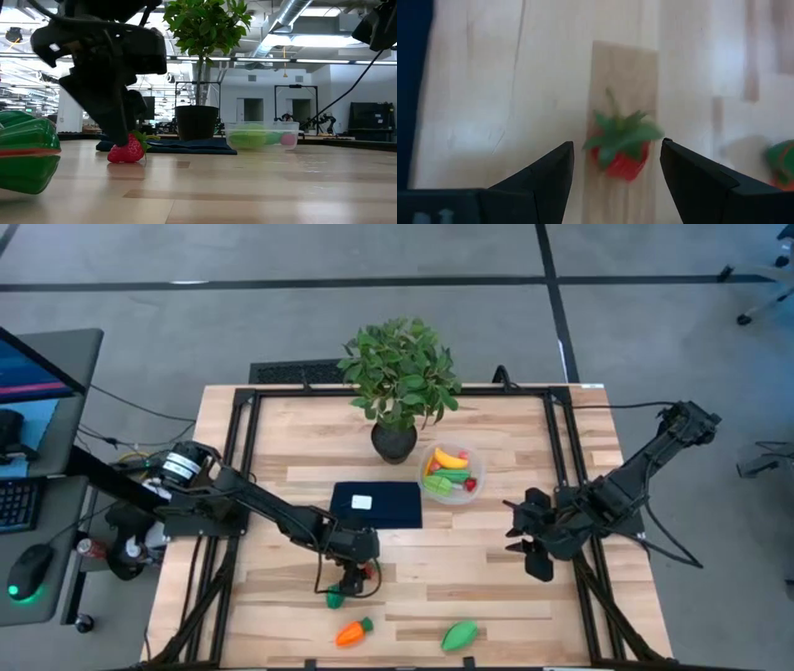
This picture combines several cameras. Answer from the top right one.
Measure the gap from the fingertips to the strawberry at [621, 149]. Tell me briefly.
approx 13 mm

